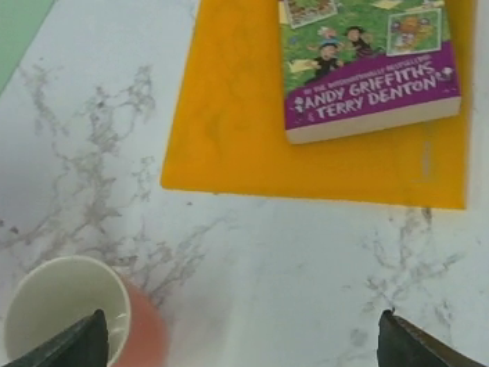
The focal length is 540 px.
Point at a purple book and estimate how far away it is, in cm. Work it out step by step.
Pixel: (369, 65)
Opposite edges: (281, 40), (445, 10)
Apparent size = sqrt((445 - 281)**2 + (40 - 10)**2) = 167 px
Physical size ~ 12.8 cm
Distance = focal length * physical size / apparent size = 540 * 12.8 / 167 = 41.4 cm
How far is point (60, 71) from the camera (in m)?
0.51
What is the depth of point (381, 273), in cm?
39.6
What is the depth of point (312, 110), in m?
0.42
